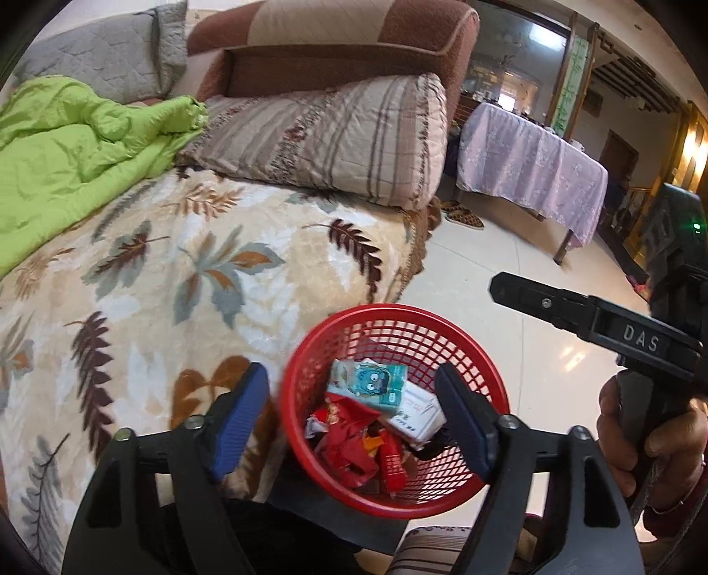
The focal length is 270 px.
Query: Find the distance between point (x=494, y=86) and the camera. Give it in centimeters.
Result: about 208.4 centimetres
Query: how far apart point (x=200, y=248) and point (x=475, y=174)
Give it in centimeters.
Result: about 164.3 centimetres
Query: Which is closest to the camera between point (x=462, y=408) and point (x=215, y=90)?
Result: point (x=462, y=408)
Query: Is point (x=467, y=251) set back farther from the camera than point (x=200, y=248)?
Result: yes
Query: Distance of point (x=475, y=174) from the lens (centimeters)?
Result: about 145.0 centimetres
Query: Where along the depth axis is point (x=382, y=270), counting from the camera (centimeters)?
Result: about 38.5 centimetres
